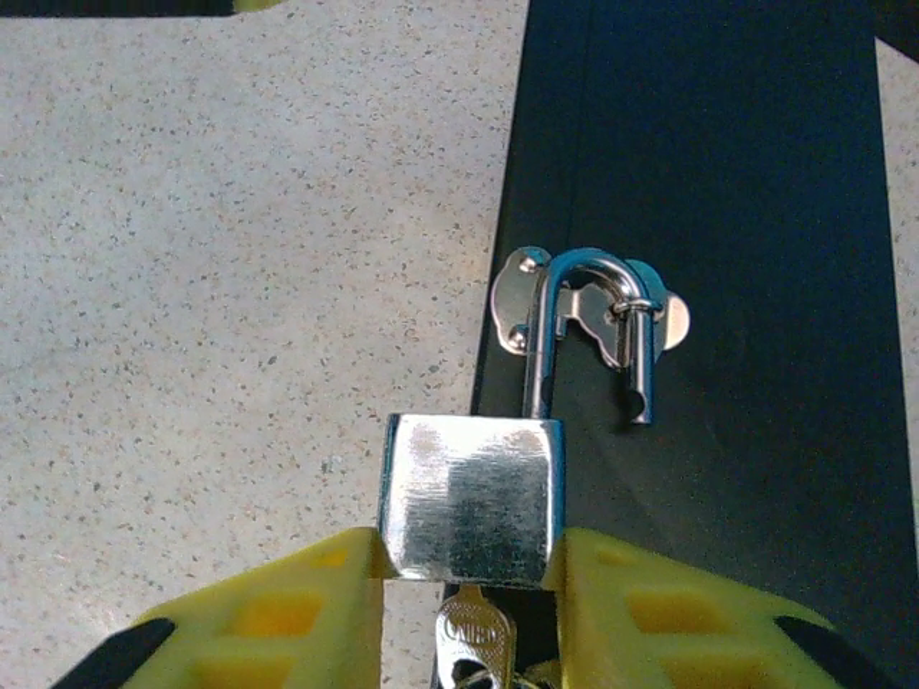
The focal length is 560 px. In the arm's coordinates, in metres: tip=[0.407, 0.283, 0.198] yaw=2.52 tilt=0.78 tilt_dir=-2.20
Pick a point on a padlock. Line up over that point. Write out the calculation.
Padlock: pixel (474, 484)
Going straight down, the gripper lands at: (469, 559)
Error right in the image: about 0.001 m
Error up in the image: about 0.012 m
Image right, in the arm's axes = (cos(yaw), sin(yaw)) = (cos(2.52), sin(2.52)) = (-0.813, 0.582)
Image up, in the arm's axes = (-sin(yaw), cos(yaw)) = (-0.582, -0.813)
Move = error right * image right + error up * image up = 0.001 * (-0.813, 0.582) + 0.012 * (-0.582, -0.813) = (-0.008, -0.009) m
Goal = tip + move = (0.407, 0.283) + (-0.008, -0.009) = (0.399, 0.274) m
Distance to move = sqrt((-0.008)^2 + (-0.009)^2) = 0.012 m
Lined up before moving (within 0.02 m)? 0.012 < 0.02, so yes
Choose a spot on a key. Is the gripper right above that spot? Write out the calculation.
Key: pixel (474, 635)
Going straight down, the gripper lands at: (469, 559)
Error right in the image: about 0.002 m
Error up in the image: about -0.012 m
Image right, in the arm's axes = (cos(yaw), sin(yaw)) = (cos(2.52), sin(2.52)) = (-0.813, 0.582)
Image up, in the arm's axes = (-sin(yaw), cos(yaw)) = (-0.582, -0.813)
Move = error right * image right + error up * image up = 0.002 * (-0.813, 0.582) + (-0.012) * (-0.582, -0.813) = (0.005, 0.011) m
Goal = tip + move = (0.407, 0.283) + (0.005, 0.011) = (0.412, 0.294) m
Distance to move = sqrt(0.005^2 + 0.011^2) = 0.012 m
Lined up (within 0.02 m)? 0.012 < 0.02, so yes
